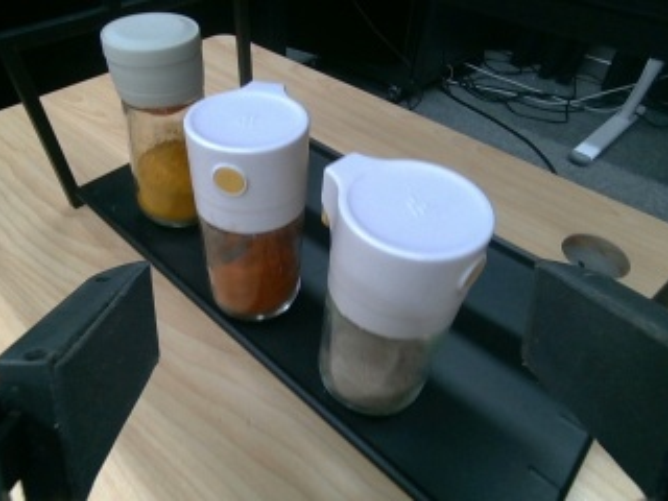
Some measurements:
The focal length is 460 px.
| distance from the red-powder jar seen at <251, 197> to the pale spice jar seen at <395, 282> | 82 millimeters |
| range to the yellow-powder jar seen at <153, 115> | 271 millimeters |
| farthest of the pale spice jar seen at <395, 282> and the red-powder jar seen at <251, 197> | the red-powder jar |
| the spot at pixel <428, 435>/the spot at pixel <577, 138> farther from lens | the spot at pixel <577, 138> |
